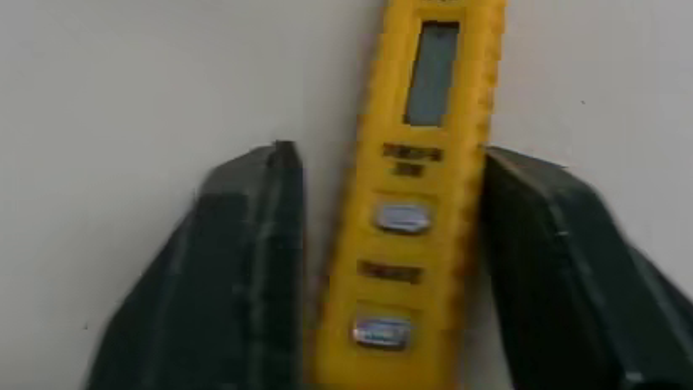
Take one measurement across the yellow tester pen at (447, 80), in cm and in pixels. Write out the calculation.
Real size: about 1.8 cm
Endpoints: (372, 69), (494, 88)
Size in the image = sqrt((494 - 372)^2 + (88 - 69)^2) = 123 px
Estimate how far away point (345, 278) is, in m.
0.086
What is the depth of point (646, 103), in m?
0.104
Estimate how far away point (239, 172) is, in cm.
7.9
